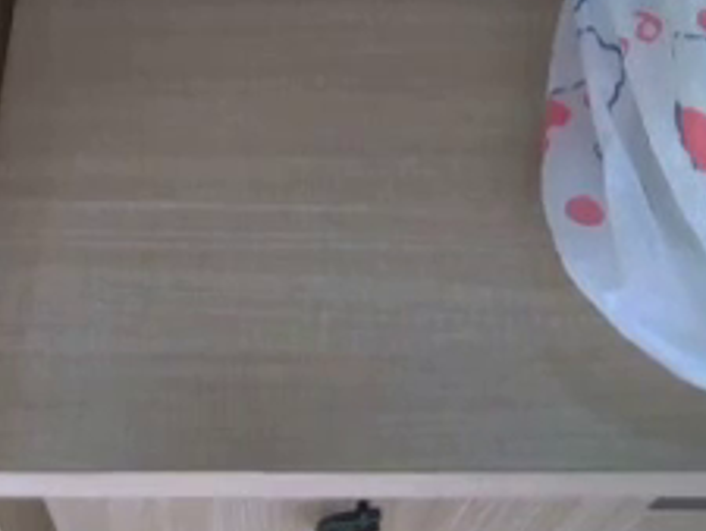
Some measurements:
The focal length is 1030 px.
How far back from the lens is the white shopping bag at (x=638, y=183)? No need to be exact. 0.45 m
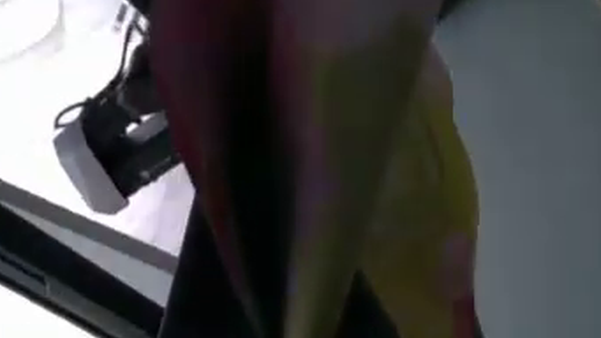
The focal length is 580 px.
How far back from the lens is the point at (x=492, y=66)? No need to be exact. 1.96 m
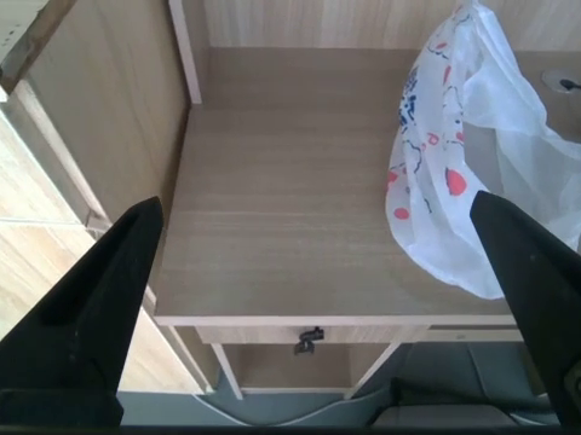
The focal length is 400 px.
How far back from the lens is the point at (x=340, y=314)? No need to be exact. 0.42 m
